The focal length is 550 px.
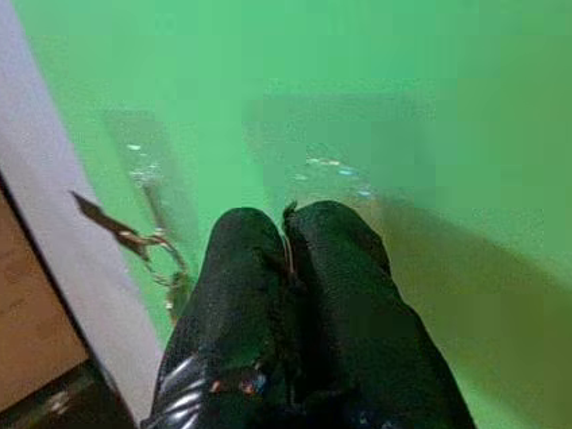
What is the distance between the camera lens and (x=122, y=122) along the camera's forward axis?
0.203m

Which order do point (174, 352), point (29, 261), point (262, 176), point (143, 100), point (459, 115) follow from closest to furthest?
point (174, 352)
point (459, 115)
point (262, 176)
point (143, 100)
point (29, 261)

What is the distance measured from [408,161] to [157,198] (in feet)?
0.431

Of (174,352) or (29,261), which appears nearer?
(174,352)

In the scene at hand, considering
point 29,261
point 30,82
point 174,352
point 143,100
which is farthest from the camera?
point 29,261

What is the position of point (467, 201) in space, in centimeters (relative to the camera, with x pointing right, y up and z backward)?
(3.1, 0.2, -9.5)

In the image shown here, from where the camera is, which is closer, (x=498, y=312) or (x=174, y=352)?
(x=174, y=352)

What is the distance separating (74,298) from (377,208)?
514mm

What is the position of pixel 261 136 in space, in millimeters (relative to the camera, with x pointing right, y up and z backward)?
(-6, 19, -133)

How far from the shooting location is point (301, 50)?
10.8 centimetres

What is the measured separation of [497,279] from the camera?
0.322 feet

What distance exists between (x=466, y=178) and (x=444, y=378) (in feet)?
0.120

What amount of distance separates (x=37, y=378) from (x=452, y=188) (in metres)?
0.640

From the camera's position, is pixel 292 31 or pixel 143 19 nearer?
pixel 292 31

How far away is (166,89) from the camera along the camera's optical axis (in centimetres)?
16.1

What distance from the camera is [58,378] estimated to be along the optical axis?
2.064ft

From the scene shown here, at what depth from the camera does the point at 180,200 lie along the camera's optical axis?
19.3 centimetres

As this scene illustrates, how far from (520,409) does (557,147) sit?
0.057m

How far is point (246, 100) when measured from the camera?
131mm

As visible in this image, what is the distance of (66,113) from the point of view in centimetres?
25.6

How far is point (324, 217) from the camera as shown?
102 mm

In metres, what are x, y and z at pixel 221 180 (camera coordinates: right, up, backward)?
(-0.019, 0.010, -0.161)

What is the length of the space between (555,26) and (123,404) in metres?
0.656
